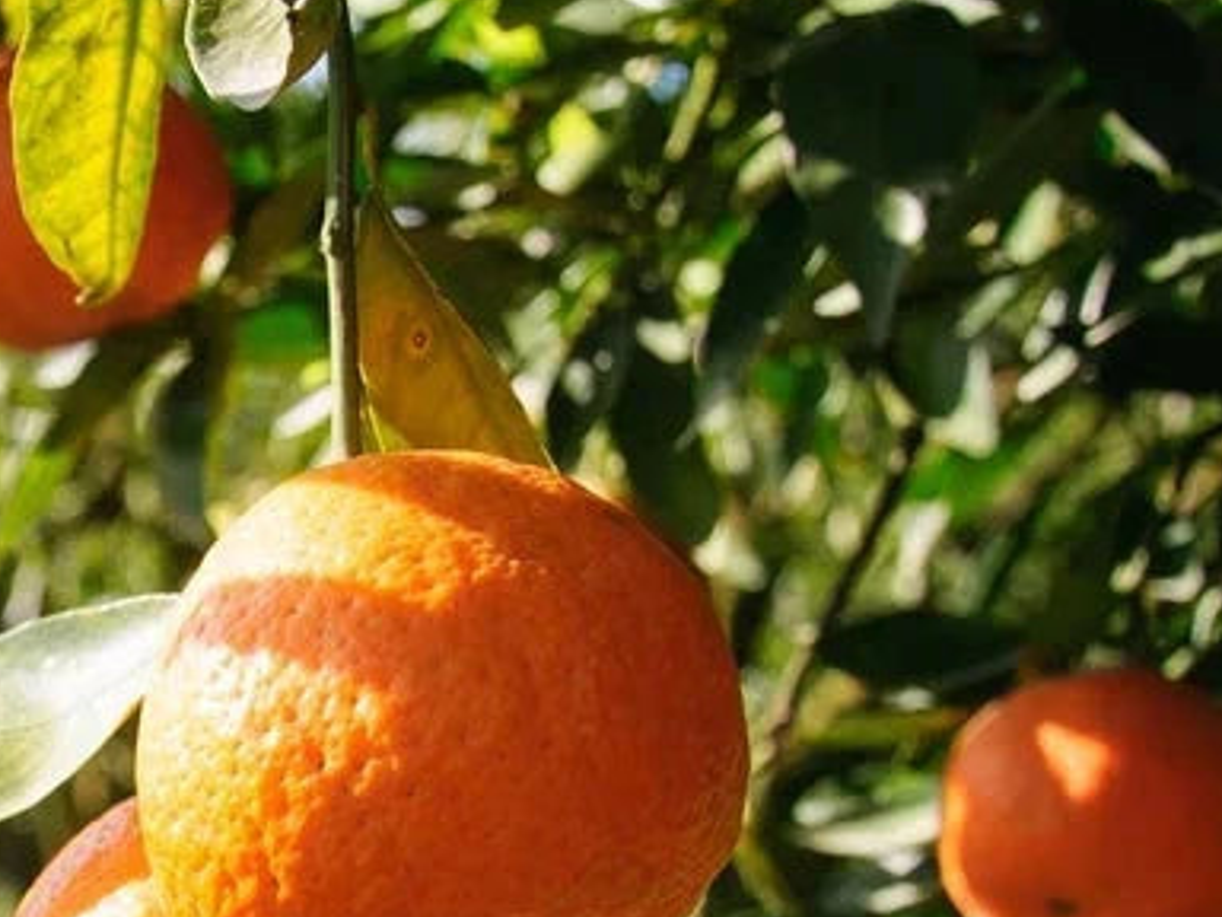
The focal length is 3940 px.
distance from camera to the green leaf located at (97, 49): 0.543 m
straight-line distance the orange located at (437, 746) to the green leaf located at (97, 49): 0.113 m
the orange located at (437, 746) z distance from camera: 0.509 m
